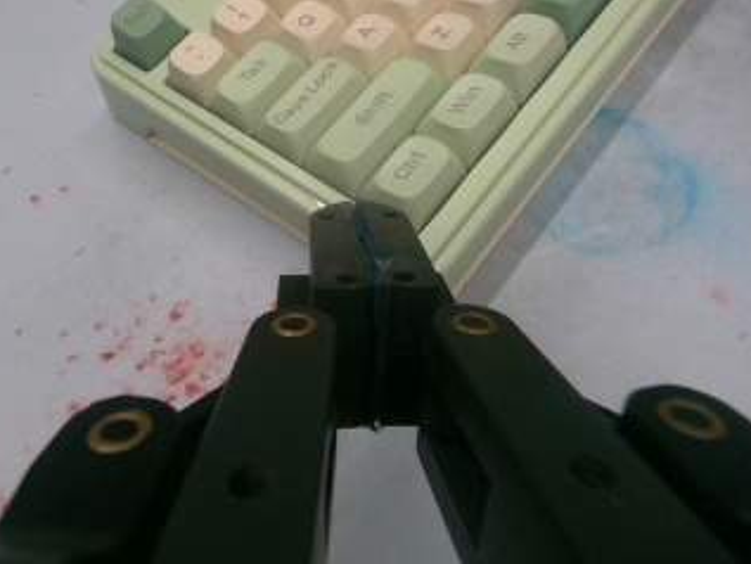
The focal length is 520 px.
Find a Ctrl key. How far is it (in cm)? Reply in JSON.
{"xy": [420, 176], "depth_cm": 12.3}
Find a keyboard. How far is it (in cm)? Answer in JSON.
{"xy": [413, 103], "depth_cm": 13.3}
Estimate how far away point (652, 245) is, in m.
0.132
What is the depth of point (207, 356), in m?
0.147
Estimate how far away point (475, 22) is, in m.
0.140
